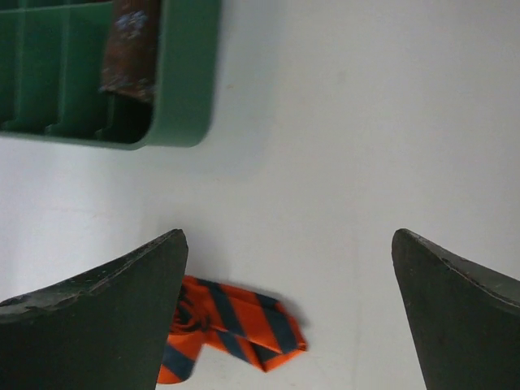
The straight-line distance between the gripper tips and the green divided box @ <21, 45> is 34.0 centimeters.
